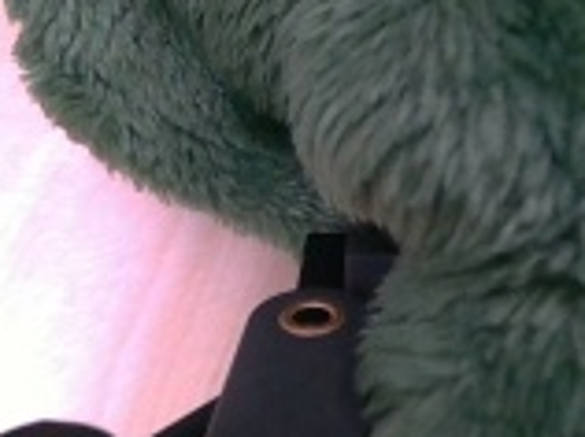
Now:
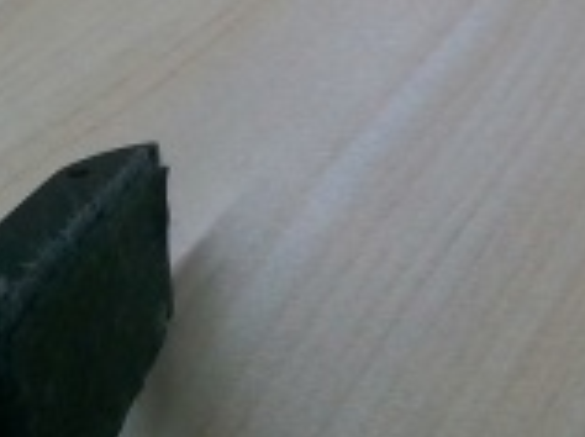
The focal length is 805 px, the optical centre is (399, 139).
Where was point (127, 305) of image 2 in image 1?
on the gripper
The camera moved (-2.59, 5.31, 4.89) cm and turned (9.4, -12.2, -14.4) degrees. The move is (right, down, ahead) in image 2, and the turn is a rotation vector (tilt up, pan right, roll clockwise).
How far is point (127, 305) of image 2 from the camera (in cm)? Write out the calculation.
Same point in image 1: it moves with the camera, so can't triangulate
Estimated depth ~ 7.8 cm
